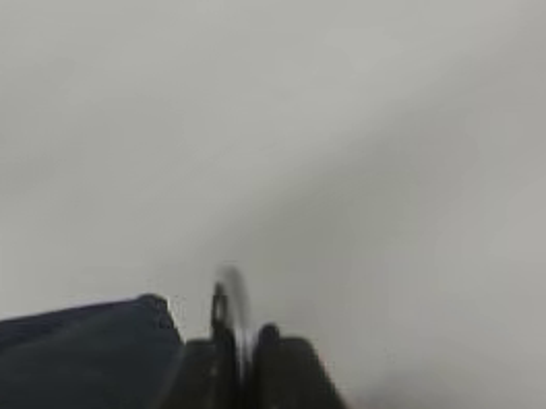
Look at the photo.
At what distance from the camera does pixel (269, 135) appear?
~39.3 cm
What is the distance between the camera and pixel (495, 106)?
~35.9 cm
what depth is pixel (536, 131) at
~34.6 cm
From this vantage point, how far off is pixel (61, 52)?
~47.8 cm
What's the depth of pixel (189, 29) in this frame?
~45.0 cm
